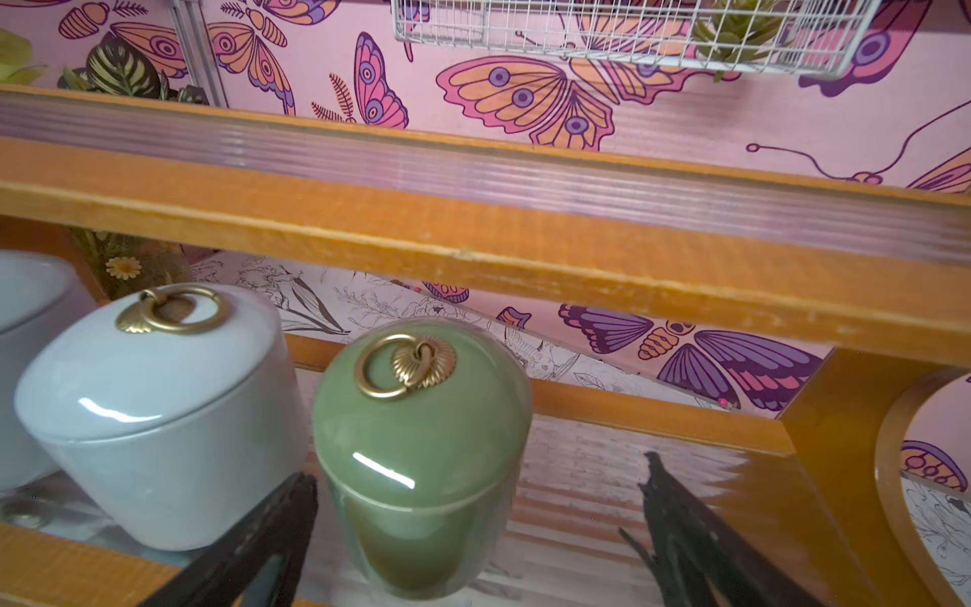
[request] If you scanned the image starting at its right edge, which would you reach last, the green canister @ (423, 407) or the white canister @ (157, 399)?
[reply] the white canister
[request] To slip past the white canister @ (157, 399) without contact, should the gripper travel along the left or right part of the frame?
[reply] right
